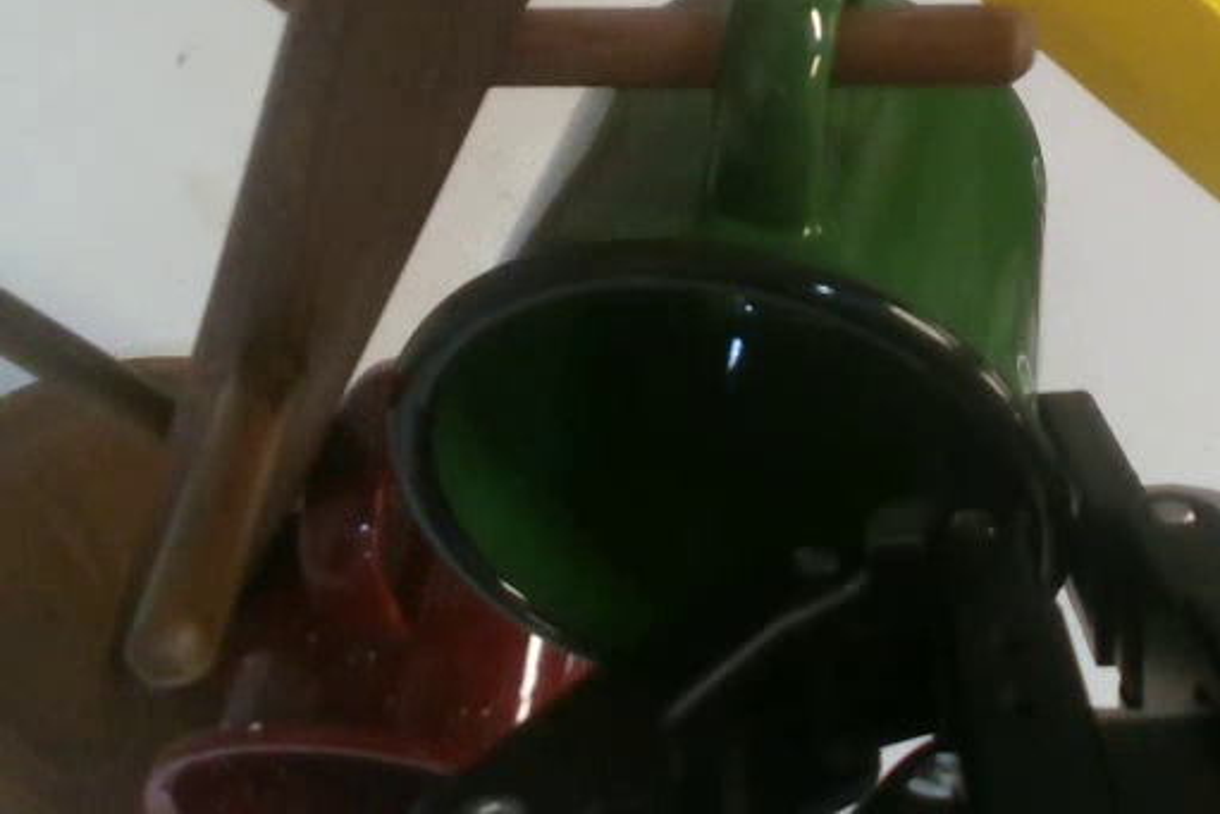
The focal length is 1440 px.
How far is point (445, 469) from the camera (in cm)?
18.3
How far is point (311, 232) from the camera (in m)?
0.179
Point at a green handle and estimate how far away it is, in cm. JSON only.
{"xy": [789, 48], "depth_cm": 15.0}
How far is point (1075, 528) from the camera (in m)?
0.154
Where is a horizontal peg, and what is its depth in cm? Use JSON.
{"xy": [920, 44], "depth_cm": 15.5}
